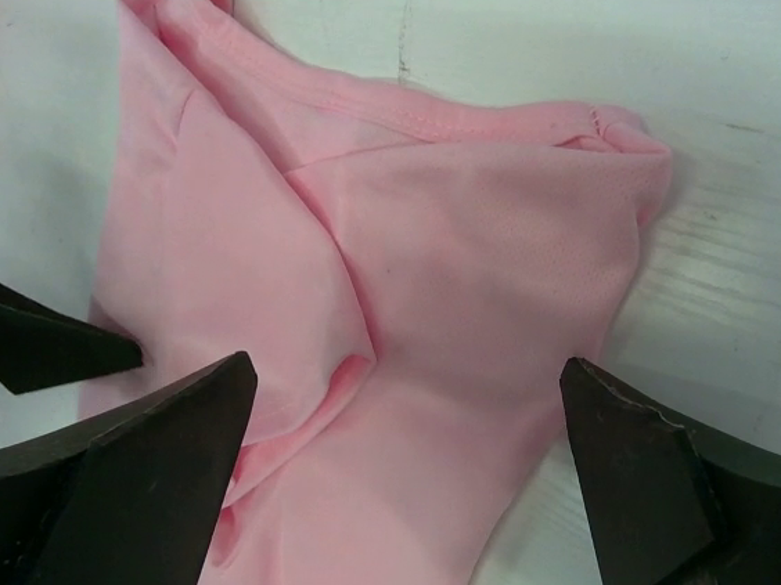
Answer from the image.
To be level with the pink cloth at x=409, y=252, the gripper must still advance 1.9 inches.
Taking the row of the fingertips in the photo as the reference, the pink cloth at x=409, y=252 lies above it.
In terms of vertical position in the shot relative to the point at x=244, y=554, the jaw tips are further up.
